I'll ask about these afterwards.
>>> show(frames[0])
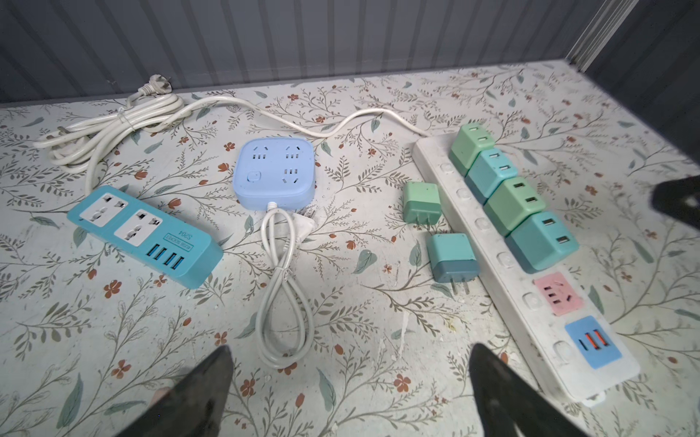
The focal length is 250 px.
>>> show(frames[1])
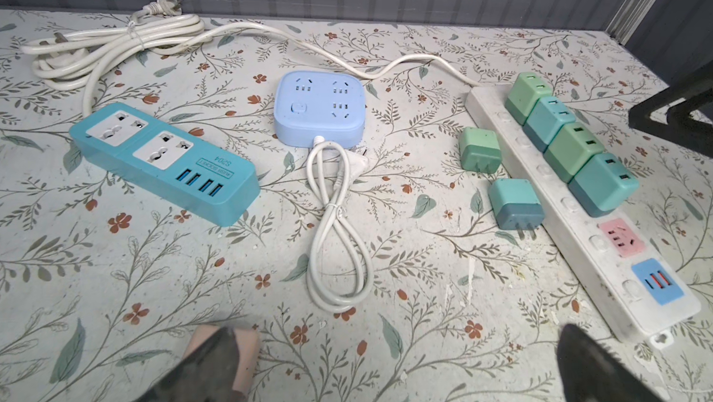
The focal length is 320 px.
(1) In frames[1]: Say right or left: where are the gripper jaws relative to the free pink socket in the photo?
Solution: Left
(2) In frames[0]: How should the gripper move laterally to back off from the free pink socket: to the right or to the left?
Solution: Left
